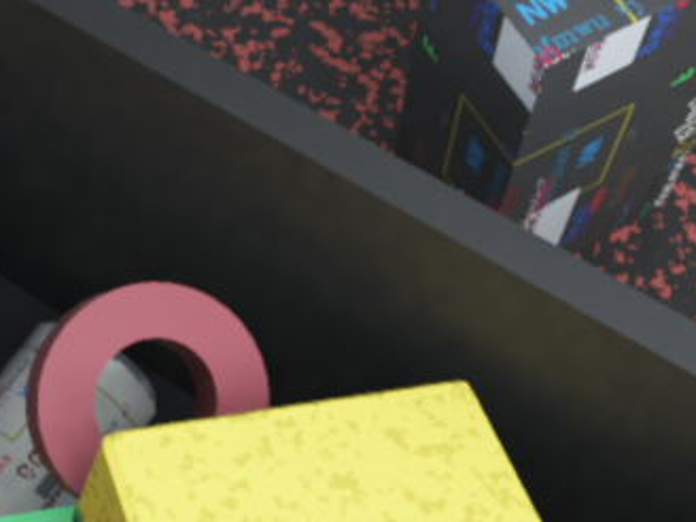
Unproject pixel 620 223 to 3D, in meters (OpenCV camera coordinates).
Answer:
(0.110, -0.015, 0.583)

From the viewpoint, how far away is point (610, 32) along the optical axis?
0.423 metres

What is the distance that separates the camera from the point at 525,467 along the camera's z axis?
1.366 feet

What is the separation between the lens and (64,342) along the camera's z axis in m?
0.352

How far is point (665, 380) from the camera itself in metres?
0.331

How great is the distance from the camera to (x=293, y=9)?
0.630 m

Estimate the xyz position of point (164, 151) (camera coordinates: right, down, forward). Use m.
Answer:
(-0.050, -0.030, 0.383)

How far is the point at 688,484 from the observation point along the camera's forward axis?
36.6 centimetres

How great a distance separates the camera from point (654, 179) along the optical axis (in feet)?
1.833

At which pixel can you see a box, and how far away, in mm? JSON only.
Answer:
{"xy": [586, 32], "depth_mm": 422}

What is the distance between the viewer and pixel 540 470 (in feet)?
1.350
